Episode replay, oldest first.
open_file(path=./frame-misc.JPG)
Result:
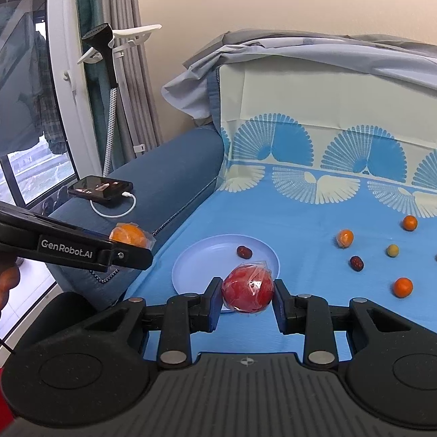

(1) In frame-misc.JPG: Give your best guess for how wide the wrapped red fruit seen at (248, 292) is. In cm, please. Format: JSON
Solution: {"estimate_cm": 2.8}
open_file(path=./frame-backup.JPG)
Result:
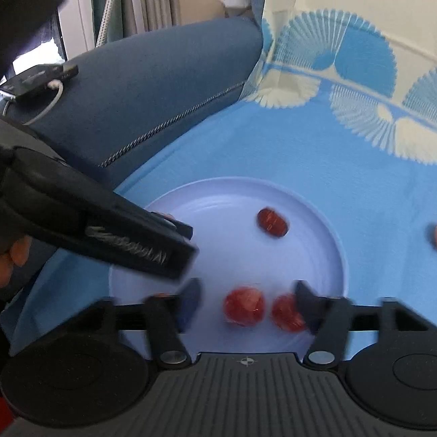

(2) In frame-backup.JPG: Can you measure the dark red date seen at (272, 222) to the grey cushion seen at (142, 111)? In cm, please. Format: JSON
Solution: {"estimate_cm": 21.8}
